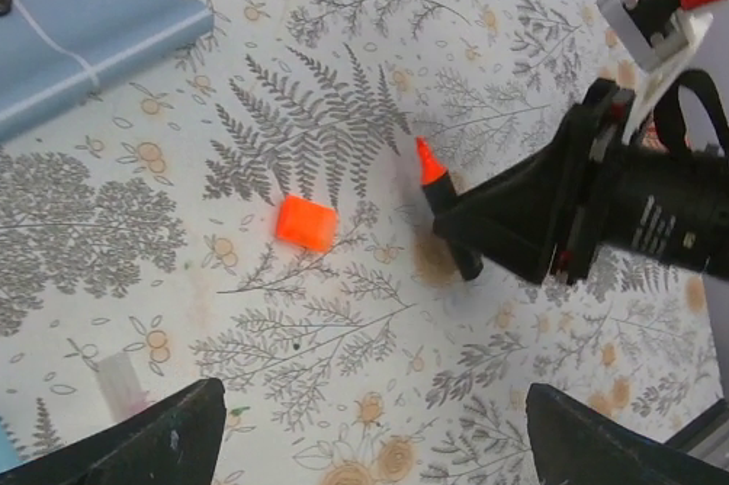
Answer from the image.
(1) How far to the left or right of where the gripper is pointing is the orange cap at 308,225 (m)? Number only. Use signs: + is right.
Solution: -0.040
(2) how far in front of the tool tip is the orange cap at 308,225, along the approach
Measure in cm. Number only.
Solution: 17.1
